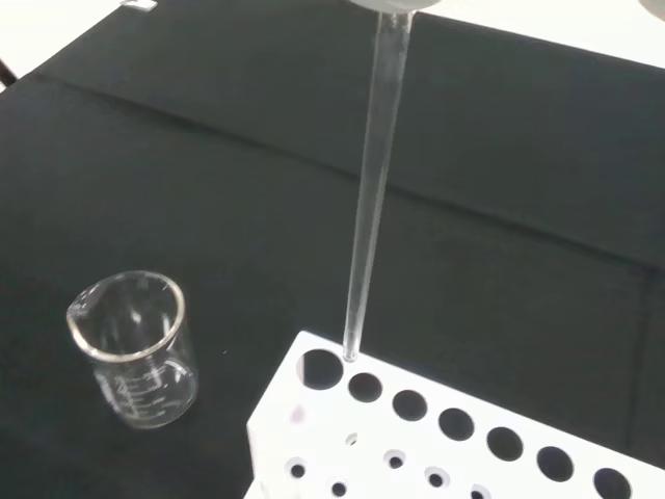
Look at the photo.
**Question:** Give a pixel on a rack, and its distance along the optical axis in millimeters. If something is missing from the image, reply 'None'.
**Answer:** (x=416, y=457), 358 millimeters

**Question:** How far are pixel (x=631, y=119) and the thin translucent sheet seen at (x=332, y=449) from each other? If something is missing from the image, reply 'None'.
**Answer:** None

